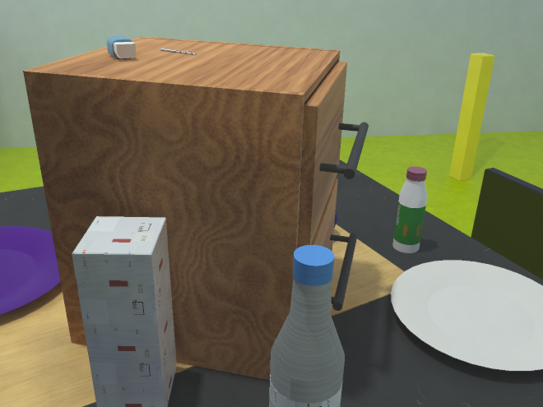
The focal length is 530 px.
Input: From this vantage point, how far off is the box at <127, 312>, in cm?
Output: roughly 49 cm
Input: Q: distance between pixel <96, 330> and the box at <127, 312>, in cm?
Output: roughly 4 cm
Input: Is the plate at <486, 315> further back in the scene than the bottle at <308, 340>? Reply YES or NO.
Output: YES
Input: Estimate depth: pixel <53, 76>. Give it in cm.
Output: roughly 50 cm
